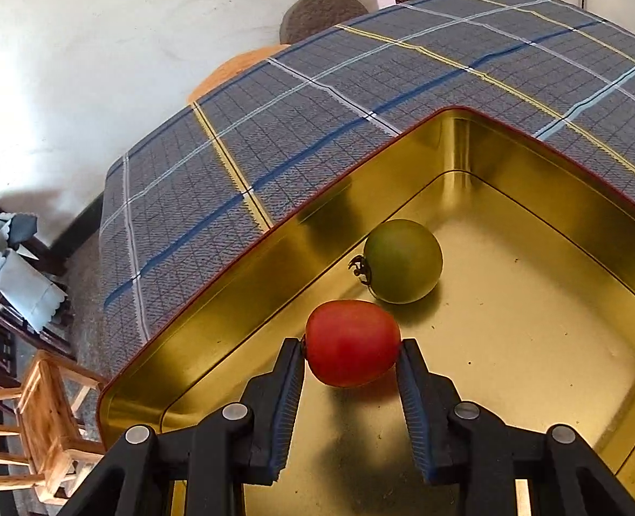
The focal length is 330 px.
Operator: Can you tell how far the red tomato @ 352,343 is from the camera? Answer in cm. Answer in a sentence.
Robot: The camera is 10.7 centimetres from the red tomato @ 352,343.
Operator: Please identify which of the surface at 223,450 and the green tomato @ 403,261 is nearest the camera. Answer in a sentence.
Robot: The surface at 223,450 is nearer.
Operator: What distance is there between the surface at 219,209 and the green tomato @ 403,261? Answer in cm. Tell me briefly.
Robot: Approximately 15.5 centimetres.
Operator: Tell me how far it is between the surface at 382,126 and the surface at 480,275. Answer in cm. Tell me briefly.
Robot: 13.5 centimetres
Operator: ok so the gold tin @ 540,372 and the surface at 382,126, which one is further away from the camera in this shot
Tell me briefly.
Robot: Probably the surface at 382,126.
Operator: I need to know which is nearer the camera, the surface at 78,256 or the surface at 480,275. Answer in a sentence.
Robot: That would be the surface at 480,275.
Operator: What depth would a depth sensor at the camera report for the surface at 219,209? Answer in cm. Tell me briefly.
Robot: Around 23.5 centimetres.
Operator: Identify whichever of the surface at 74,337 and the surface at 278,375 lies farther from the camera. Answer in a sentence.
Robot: The more distant is the surface at 74,337.
